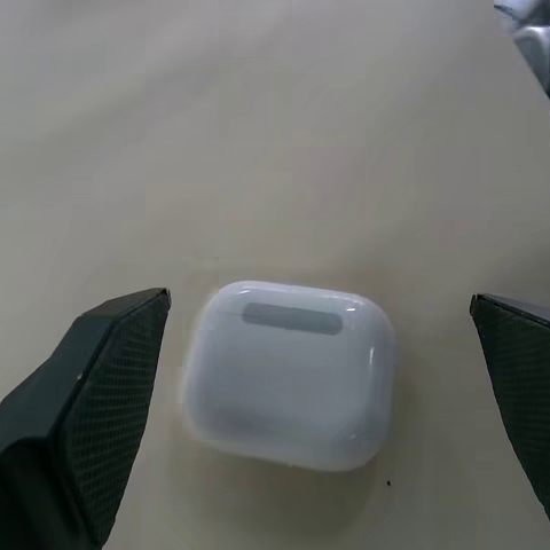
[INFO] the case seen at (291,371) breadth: 57 mm
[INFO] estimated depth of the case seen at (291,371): 116 mm
